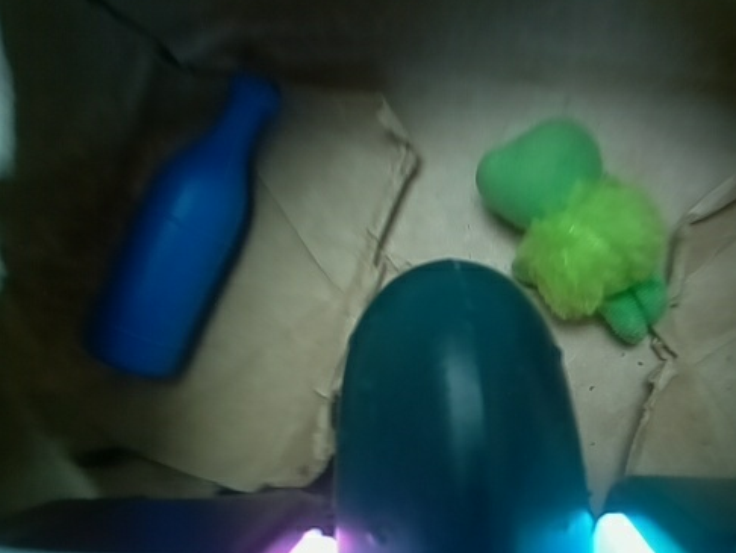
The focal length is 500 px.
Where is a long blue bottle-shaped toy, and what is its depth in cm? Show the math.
Location: (180, 237)
Opposite edges: (123, 372), (257, 75)
Size in pixels = √((257 - 123)² + (372 - 75)²) = 326 px
True size ≈ 11.2 cm
Distance from the camera = focal length × true size / size in pixels = 500 × 11.2 / 326 = 17.2 cm
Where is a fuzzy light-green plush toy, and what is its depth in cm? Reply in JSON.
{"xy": [588, 237], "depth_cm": 14.1}
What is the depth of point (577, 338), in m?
0.175
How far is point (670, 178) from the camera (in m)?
0.165
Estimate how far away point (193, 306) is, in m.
0.167
